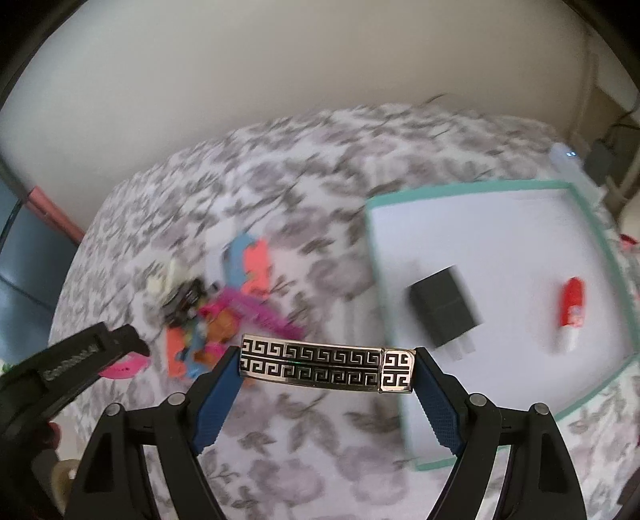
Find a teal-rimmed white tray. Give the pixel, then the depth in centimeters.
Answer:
(471, 190), 20.9 centimeters

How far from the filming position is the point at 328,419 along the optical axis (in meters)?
0.176

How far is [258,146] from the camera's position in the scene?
1.223 feet

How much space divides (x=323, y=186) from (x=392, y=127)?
0.165 m

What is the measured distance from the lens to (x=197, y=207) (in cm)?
33.4

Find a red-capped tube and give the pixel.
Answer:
(571, 314)

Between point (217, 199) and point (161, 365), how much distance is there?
0.767 ft

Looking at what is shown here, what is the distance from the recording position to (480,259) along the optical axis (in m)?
0.197

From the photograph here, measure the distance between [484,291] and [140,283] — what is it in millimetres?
439

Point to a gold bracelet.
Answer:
[325,367]

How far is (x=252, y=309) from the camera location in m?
0.201

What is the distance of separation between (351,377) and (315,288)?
13.6 cm

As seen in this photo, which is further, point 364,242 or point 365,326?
point 364,242

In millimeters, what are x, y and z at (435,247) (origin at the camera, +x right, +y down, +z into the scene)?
(105, -32, 214)

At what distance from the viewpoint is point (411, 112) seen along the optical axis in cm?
32.7

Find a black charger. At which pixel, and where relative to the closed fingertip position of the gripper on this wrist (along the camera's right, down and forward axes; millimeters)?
[441, 306], offset (84, -19, 34)

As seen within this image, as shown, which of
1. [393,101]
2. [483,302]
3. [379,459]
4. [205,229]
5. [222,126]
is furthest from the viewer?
[222,126]

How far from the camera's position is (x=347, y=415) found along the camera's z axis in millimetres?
174

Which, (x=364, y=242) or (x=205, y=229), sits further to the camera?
(x=205, y=229)

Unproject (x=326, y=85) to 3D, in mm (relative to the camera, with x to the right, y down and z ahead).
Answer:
(4, -372, 358)

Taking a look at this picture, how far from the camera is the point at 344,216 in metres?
0.258
